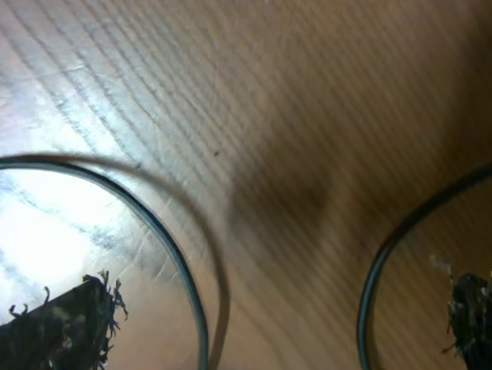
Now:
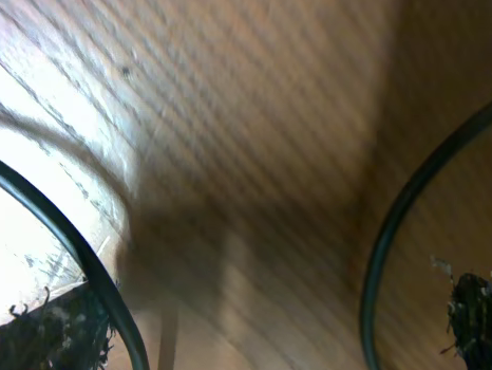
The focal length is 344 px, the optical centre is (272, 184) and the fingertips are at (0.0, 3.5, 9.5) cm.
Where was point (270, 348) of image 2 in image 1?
[292, 347]
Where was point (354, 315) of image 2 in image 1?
[356, 312]
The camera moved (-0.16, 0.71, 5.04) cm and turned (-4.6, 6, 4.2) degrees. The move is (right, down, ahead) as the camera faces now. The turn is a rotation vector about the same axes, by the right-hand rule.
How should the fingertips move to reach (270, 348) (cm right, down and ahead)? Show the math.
Same point in image 1: (292, 347)
Lens distortion: small
Corrected for the turn = (292, 347) rotated by (4.6, -6, -4.2) degrees = (266, 314)
Disparity in y = 314 - 348 = -34 px
Pixels from centre = 314 - 184 = 130 px
Depth = (focal length * move down - pixels from centre * move ahead) / disparity = (344 * 0.71 - 130 * 5.04) / (-34) = (244.24 - 655.2) / (-34) = -410.96 / (-34) = 12.1 cm
Right of the camera = (x - centre x) * depth / focal length = (270 - 272) * 12.1 / 344 = -0.1 cm
Down from the camera = (y - centre y) * depth / focal length = (348 - 184) * 12.1 / 344 = 5.8 cm
From the fingertips = (right, down, depth) - fingertips = (-0.1, 5.8, 12.1) - (0.0, 3.5, 9.5) = (-0.1, 2.3, 2.6) cm
Between the fingers? no
